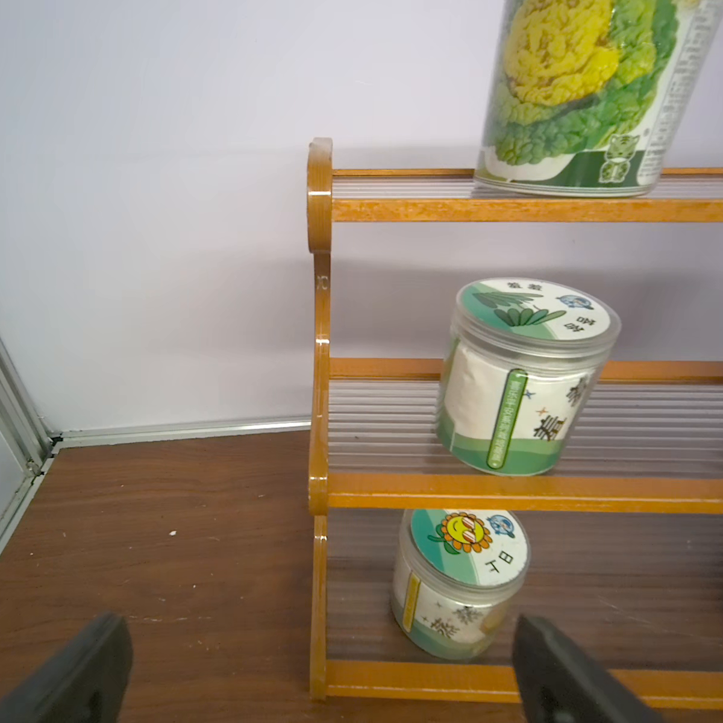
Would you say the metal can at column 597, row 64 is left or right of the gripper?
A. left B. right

B. right

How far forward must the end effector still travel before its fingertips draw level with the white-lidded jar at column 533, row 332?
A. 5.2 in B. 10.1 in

A. 5.2 in

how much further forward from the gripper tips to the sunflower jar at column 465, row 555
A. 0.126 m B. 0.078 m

A. 0.126 m

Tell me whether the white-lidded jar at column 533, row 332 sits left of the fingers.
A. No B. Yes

A. No

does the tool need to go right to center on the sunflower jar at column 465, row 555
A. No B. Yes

B. Yes

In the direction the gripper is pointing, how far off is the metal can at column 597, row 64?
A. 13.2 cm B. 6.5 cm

A. 13.2 cm

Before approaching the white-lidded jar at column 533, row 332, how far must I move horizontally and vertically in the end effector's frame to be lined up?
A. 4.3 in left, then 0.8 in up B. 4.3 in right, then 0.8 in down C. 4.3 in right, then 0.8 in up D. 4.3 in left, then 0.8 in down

C. 4.3 in right, then 0.8 in up

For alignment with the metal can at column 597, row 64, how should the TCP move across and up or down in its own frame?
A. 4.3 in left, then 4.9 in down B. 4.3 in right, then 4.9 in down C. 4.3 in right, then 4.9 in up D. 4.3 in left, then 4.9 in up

C. 4.3 in right, then 4.9 in up

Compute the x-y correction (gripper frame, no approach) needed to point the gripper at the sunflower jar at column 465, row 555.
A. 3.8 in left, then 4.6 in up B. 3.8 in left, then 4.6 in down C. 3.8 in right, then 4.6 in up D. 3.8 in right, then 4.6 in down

D. 3.8 in right, then 4.6 in down

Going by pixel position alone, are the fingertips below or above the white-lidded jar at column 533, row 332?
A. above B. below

B. below

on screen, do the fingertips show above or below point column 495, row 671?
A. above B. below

A. above

